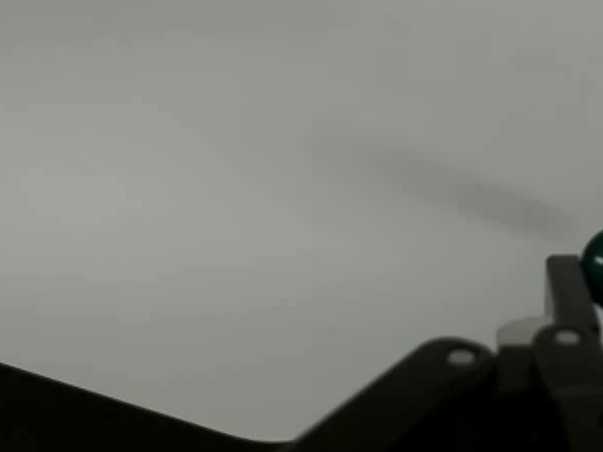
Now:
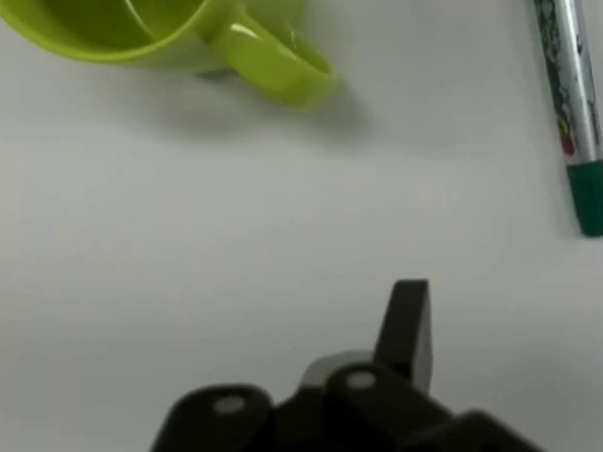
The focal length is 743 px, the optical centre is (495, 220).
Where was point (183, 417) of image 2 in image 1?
on the gripper
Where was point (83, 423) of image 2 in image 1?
[78, 37]
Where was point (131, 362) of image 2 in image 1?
out of view
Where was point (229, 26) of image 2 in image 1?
out of view
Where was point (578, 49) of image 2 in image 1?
out of view
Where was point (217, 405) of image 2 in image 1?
on the gripper
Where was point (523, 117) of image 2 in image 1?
out of view
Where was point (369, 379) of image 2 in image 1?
on the gripper
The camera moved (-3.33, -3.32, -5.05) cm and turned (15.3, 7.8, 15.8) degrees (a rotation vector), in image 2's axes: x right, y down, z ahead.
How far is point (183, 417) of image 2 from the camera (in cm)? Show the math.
Match in image 1: it moves with the camera, so can't triangulate
Estimated depth ~ 10.5 cm
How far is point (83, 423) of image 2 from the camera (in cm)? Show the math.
Match in image 1: (78, 37)
Lens distortion: small
Corrected for the turn = (78, 37) rotated by (-15.3, -7.8, -15.8) degrees = (-71, 374)
Shift in x = -71 - 83 = -154 px
Pixels from centre = -71 - 495 = -566 px
Depth = (focal length * move right - pixels from centre * move ahead) / shift = (743 * (-3.33) - (-566) * (-5.05)) / (-154) = (-2474.19 - 2858.3) / (-154) = -5332.49 / (-154) = 34.6 cm
